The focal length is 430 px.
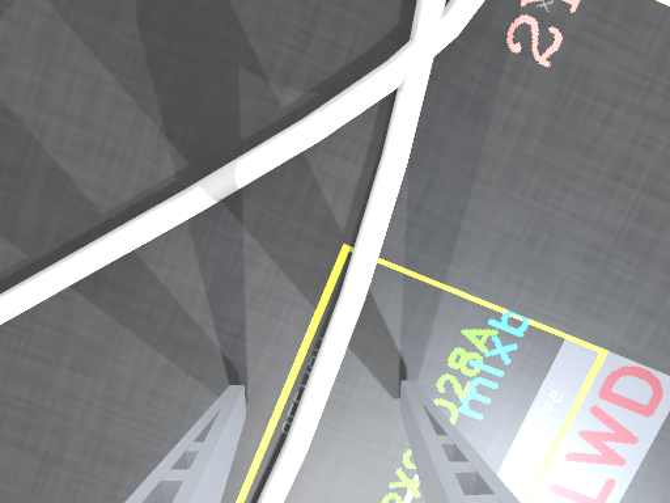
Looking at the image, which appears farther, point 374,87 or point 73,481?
point 73,481

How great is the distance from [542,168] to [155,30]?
10.4cm

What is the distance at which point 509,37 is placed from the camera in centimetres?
10.9

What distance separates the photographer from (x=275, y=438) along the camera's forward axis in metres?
0.123

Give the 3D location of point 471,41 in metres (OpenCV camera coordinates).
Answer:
(0.034, -0.052, 0.109)

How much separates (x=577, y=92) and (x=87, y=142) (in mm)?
126

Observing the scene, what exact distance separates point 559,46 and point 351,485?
5.15 inches

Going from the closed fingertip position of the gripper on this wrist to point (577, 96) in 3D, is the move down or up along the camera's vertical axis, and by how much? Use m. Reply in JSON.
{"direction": "up", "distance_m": 0.080}

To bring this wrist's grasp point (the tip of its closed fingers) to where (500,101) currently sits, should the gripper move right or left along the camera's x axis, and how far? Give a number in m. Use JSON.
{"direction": "right", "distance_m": 0.045}

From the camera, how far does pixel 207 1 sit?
10.6cm

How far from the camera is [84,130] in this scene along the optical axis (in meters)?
0.110

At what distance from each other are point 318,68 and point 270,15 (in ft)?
0.057

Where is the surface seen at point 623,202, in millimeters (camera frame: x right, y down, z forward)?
(76, -13, 115)

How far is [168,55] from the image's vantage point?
0.108 m

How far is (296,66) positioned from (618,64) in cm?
8.1

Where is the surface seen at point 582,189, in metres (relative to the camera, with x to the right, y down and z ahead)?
(0.065, -0.016, 0.114)

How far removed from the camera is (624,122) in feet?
0.368

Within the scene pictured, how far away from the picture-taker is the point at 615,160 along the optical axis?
0.372 ft

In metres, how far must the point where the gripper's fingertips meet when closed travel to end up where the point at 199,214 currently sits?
0.059

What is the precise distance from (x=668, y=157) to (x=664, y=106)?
0.013 metres

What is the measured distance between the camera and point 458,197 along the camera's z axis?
0.374 feet

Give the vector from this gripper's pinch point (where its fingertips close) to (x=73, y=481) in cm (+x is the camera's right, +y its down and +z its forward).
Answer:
(-7.1, 2.6, 0.6)

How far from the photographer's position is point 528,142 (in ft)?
0.369
